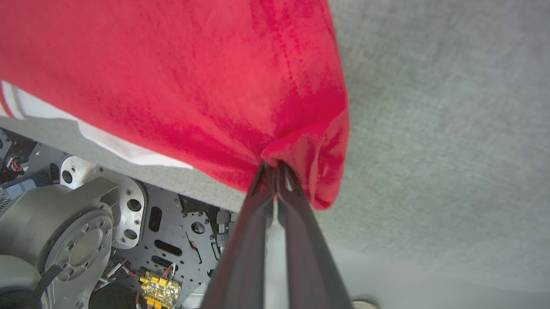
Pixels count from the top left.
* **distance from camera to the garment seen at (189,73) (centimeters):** 10.2
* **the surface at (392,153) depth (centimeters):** 10.4
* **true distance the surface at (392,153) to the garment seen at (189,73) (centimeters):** 10.5
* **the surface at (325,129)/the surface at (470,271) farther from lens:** surface at (470,271)
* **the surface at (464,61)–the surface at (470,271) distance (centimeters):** 12.8
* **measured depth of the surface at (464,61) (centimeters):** 8.5
